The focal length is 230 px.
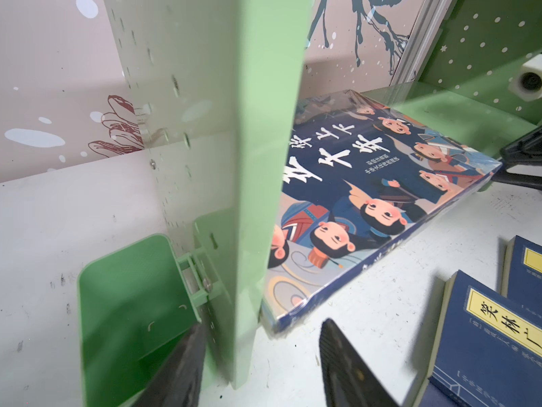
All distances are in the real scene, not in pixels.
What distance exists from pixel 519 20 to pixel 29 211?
72.7cm

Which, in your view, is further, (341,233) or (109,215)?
(109,215)

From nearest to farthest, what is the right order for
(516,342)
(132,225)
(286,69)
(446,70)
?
(286,69), (516,342), (132,225), (446,70)

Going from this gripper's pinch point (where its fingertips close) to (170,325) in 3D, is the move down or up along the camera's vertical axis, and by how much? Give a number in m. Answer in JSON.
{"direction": "down", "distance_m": 0.060}

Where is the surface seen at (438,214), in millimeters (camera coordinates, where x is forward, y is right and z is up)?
(163, 115, -7)

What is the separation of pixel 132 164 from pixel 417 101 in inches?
19.21

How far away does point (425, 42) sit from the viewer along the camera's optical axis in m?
0.67

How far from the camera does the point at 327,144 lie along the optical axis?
0.654ft

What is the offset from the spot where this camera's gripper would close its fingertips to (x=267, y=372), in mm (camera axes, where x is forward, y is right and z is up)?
(117, 2, -95)

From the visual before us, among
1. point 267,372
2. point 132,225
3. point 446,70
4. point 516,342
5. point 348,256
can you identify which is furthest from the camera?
point 446,70

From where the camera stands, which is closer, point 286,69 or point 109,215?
point 286,69

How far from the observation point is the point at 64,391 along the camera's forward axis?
186mm

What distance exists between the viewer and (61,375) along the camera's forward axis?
192 mm

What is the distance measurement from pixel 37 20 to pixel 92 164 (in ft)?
0.62

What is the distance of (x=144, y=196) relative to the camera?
34.4 cm

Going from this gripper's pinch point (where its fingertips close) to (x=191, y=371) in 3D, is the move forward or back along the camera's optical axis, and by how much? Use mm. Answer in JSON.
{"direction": "back", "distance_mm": 18}

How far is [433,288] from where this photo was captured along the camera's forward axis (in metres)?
0.29

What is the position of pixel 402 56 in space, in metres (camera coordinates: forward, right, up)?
(0.722, 0.410, 0.427)

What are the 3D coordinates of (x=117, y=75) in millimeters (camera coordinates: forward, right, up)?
(357, -250, 195)

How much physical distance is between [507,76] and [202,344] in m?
0.52

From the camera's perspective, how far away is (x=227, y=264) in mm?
79

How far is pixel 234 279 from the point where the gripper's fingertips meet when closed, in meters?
0.03

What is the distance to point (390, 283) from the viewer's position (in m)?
0.29

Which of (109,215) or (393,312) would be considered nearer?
(393,312)

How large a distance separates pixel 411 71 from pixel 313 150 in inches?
29.46

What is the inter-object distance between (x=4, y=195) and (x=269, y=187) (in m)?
0.47

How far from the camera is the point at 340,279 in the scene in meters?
0.12
